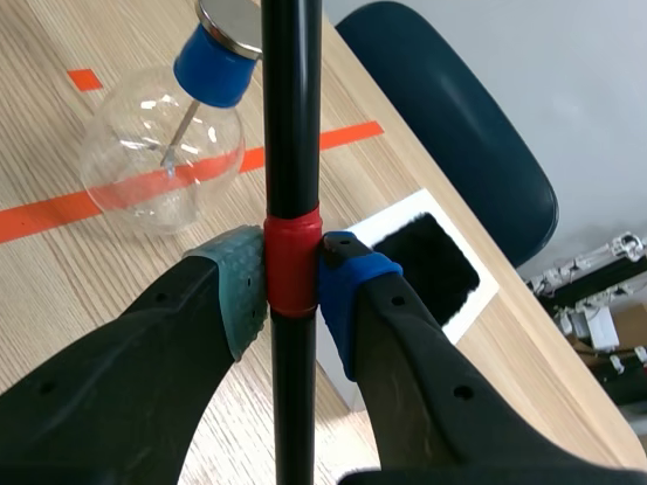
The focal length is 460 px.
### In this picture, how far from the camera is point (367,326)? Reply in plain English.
The distance between the lens and point (367,326) is 0.092 m.

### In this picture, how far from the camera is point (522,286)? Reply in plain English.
The distance between the lens and point (522,286) is 0.592 m.

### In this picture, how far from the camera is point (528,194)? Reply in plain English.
The distance between the lens and point (528,194) is 0.618 m.

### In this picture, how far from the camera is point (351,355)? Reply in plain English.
The distance between the lens and point (351,355) is 0.103 m.

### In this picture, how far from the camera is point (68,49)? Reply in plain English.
The distance between the lens and point (68,49) is 0.354 m.

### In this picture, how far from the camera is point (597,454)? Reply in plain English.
The distance between the lens and point (597,454) is 0.510 m.

